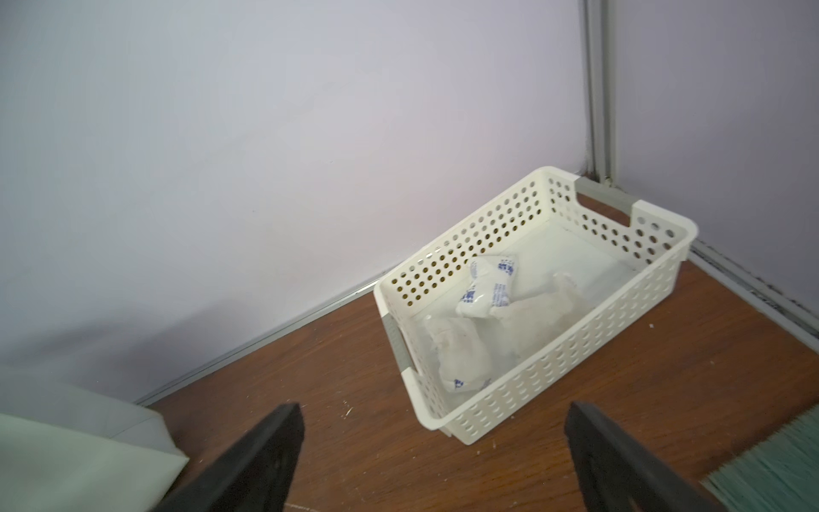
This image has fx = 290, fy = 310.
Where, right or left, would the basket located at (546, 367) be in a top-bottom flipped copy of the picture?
right

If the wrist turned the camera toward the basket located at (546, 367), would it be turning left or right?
right

